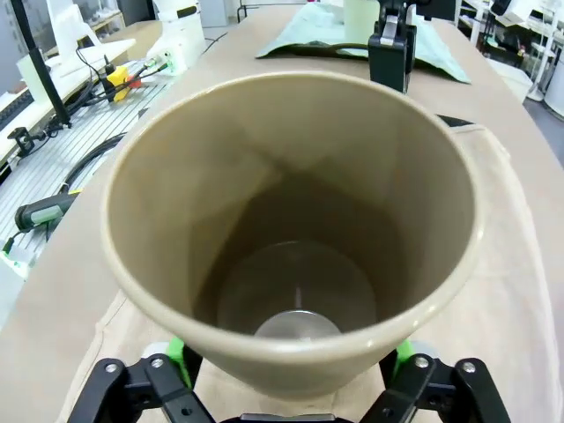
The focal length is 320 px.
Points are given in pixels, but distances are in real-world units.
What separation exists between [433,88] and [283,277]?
0.42 m

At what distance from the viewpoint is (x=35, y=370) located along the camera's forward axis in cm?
18.0

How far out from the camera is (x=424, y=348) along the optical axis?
0.329 ft

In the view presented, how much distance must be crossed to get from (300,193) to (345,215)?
2.2cm

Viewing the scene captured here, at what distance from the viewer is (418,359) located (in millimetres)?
92

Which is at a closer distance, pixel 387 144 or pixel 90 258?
pixel 387 144

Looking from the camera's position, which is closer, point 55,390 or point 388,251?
point 388,251

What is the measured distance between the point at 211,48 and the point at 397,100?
606 mm

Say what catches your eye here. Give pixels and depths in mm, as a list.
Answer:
- brown tumbler [291, 221]: 151 mm

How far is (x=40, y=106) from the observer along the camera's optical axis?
705 mm

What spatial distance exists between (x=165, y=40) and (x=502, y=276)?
915 millimetres

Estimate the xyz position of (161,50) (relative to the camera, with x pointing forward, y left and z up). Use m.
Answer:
(0.765, 0.349, 0.475)

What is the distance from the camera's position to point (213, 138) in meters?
0.11

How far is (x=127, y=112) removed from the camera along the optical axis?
2.323 feet

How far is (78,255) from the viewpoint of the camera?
25.5 centimetres

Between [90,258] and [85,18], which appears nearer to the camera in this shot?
[90,258]

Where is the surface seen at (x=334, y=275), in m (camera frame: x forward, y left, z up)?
(0.161, -0.025, -0.029)

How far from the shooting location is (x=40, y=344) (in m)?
0.20
